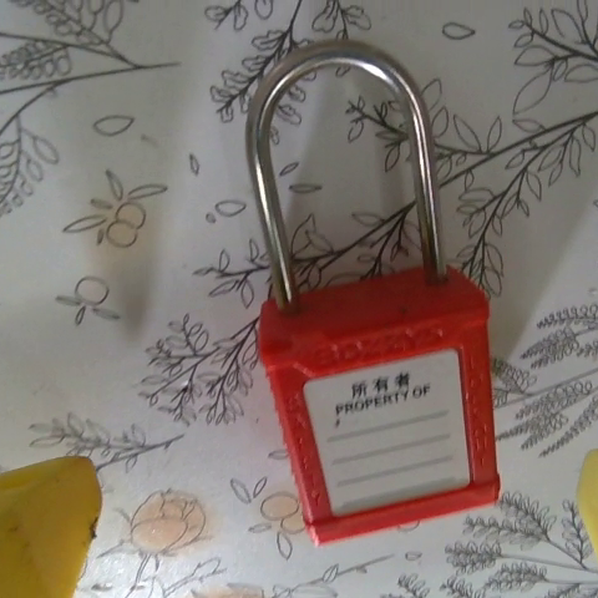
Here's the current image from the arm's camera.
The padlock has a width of 35 mm.
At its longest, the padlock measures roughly 89 mm.
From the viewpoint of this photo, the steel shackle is 81 mm away.
